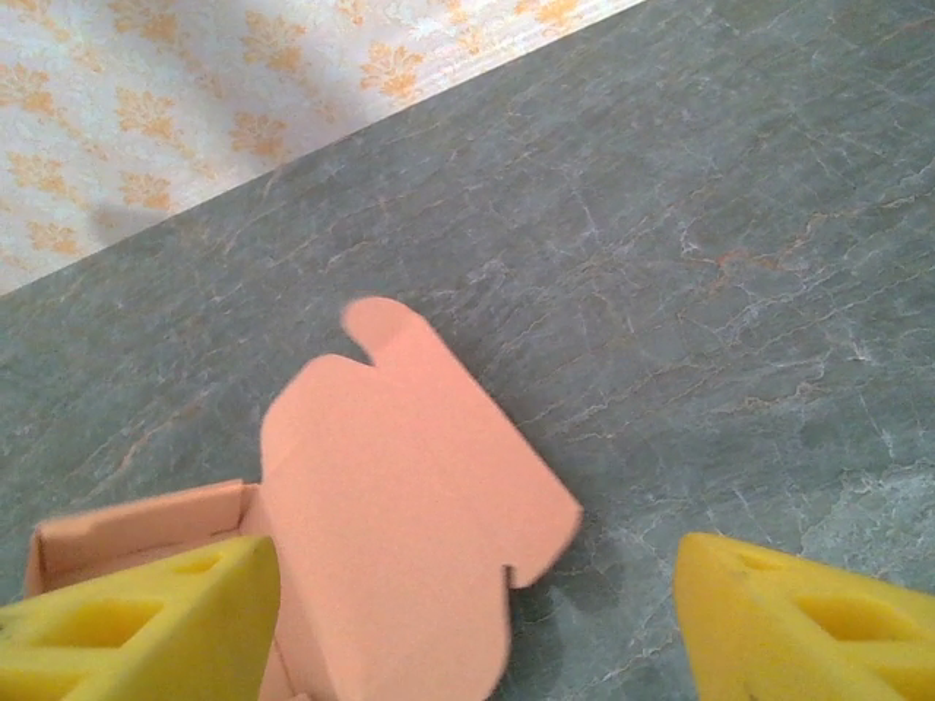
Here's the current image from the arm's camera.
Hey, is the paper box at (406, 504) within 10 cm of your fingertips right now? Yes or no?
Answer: no
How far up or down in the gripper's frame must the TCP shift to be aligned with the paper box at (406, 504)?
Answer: 13.0 cm down
